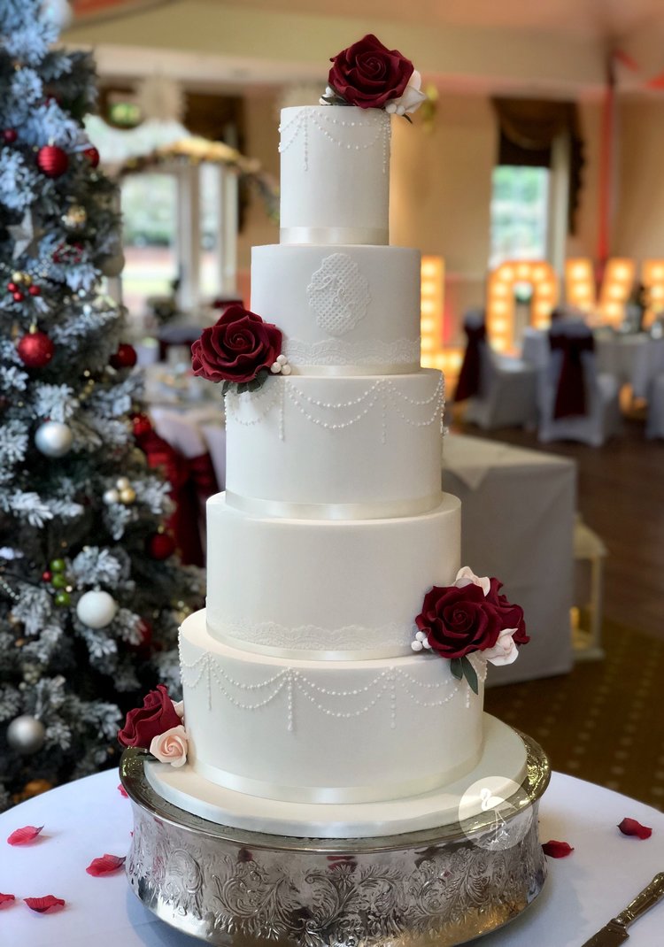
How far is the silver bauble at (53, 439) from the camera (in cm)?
246.3
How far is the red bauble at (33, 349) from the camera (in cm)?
245.3
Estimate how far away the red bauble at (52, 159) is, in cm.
245.9
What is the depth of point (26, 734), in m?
2.475
